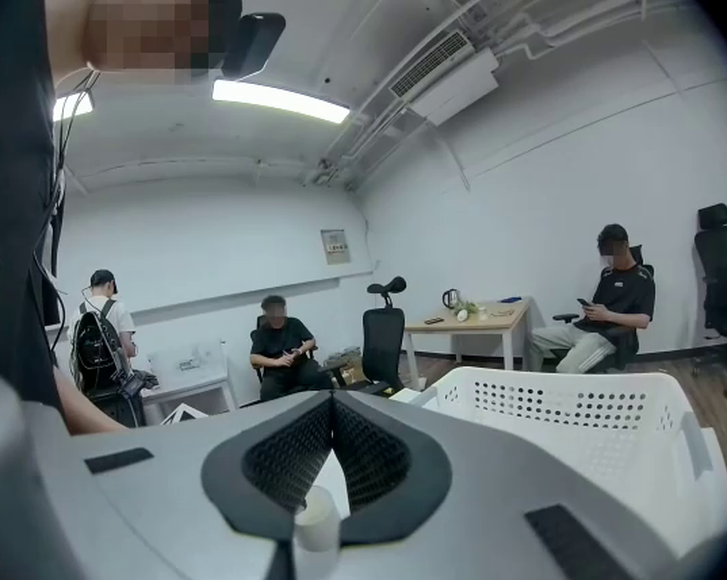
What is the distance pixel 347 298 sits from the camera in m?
3.19

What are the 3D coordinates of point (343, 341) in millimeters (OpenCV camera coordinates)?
(-300, 785, 3050)

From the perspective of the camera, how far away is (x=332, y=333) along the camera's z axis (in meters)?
2.95

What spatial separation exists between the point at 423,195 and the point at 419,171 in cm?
35.1

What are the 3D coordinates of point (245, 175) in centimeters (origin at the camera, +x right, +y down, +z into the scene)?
(-159.1, -162.0, 232.7)

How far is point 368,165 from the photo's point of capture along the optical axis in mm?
3034

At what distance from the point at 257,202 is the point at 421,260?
94.51 inches

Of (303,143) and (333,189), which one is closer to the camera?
(303,143)

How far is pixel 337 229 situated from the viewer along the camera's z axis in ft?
10.49

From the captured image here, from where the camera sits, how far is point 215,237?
2.05 m

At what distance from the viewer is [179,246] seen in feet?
5.80

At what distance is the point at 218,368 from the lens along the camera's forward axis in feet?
4.56

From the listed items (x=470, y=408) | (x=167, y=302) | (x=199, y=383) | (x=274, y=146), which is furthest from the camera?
(x=274, y=146)

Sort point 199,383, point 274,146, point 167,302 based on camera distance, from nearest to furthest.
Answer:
point 199,383, point 167,302, point 274,146

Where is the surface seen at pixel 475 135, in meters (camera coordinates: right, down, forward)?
(1.338, -1.738, 1.921)

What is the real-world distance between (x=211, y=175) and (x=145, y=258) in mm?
1363

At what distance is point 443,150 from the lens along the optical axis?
2.23m

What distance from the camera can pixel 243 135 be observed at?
1.83 metres

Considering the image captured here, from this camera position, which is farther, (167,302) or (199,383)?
(167,302)

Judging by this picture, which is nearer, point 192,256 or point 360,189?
point 192,256

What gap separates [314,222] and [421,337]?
2370mm

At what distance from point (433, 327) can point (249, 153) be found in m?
2.83

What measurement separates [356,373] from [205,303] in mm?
2061
